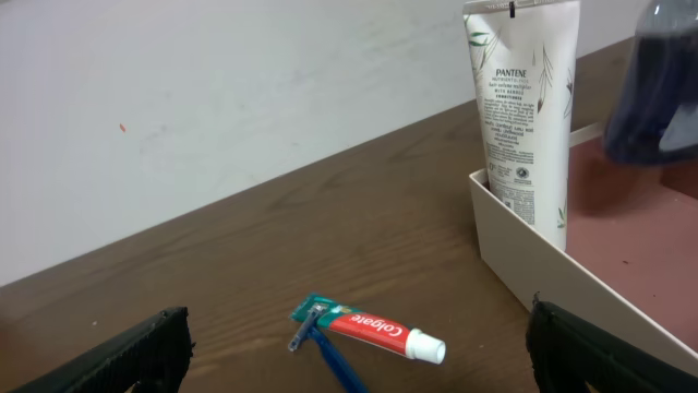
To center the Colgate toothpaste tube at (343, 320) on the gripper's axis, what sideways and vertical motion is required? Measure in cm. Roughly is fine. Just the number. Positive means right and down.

-1, 15

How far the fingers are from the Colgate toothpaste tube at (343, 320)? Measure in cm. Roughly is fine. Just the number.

21

